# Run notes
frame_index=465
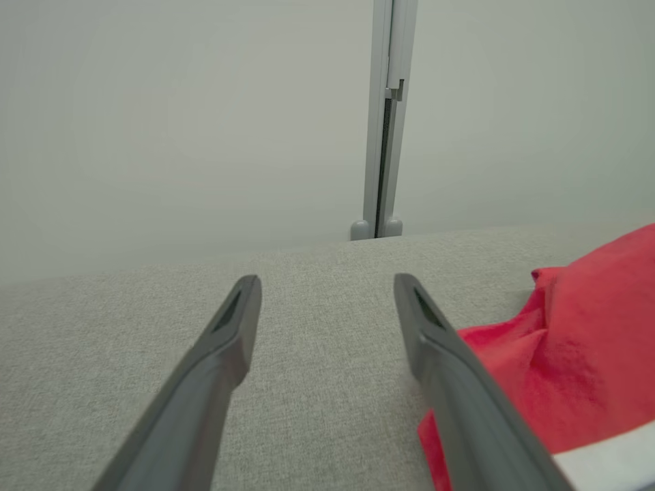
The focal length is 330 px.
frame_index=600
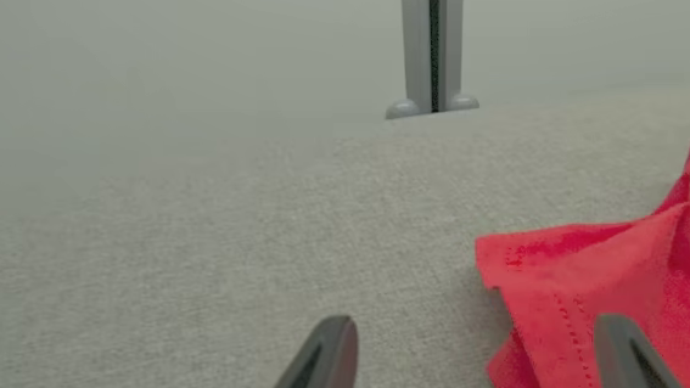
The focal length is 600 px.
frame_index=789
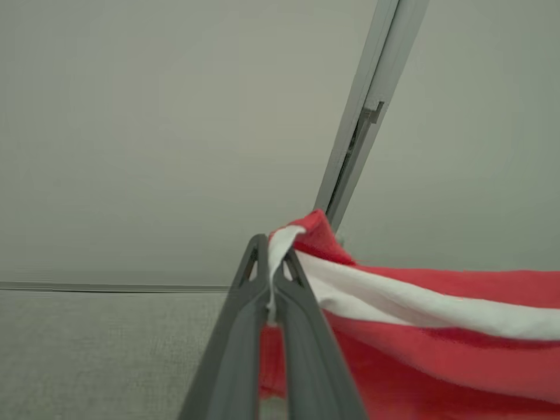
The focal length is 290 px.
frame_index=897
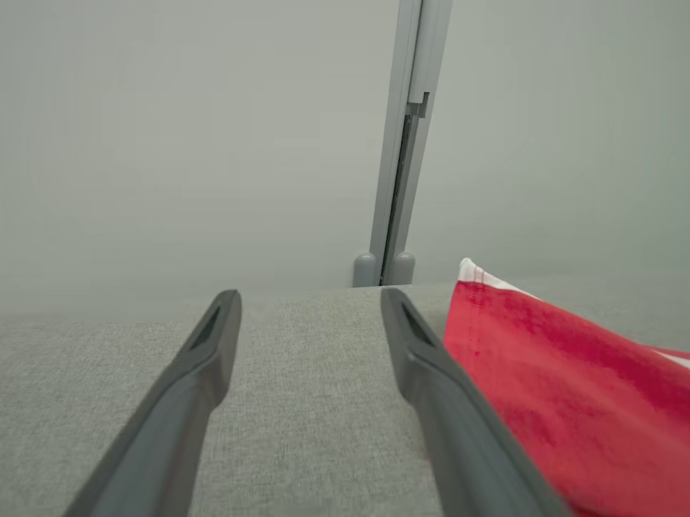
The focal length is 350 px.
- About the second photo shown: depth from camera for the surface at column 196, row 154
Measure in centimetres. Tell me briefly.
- Roughly 36.7 centimetres from the viewpoint.
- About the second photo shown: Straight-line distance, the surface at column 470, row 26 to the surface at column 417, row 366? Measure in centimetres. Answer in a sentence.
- The distance is about 57.0 centimetres.
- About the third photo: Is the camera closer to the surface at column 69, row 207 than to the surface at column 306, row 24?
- No.
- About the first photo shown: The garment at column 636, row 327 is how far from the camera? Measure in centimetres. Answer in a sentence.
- That's 17.0 centimetres.
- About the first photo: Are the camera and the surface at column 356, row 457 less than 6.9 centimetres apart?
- No.
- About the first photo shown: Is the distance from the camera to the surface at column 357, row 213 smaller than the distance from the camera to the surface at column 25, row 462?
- No.
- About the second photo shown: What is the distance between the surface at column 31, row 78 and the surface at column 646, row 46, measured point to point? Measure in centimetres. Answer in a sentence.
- My estimate is 67.4 centimetres.
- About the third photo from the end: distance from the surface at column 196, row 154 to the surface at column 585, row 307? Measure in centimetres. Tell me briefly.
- Somewhere around 26.9 centimetres.
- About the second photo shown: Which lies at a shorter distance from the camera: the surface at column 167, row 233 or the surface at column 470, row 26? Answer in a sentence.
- The closer one is the surface at column 167, row 233.
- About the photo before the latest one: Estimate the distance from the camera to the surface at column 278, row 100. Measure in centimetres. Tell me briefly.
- 36.0 centimetres, roughly.
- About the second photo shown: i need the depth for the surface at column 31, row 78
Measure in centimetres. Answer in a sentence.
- Its depth is about 65.6 centimetres.
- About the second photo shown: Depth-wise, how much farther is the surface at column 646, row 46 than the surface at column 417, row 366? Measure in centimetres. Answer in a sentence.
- I'd say 53.8 centimetres.
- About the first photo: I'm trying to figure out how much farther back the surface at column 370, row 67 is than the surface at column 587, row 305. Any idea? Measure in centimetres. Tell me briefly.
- Around 40.4 centimetres, I think.
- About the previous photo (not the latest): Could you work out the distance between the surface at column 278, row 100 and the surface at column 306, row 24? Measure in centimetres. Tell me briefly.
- 8.6 centimetres
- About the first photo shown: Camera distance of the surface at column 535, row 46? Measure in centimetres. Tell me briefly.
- 60.3 centimetres from the camera.
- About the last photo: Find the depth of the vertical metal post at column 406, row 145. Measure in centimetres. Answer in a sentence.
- The camera is 58.8 centimetres from the vertical metal post at column 406, row 145.
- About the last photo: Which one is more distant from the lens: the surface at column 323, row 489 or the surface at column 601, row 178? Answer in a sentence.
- The surface at column 601, row 178 is further away.
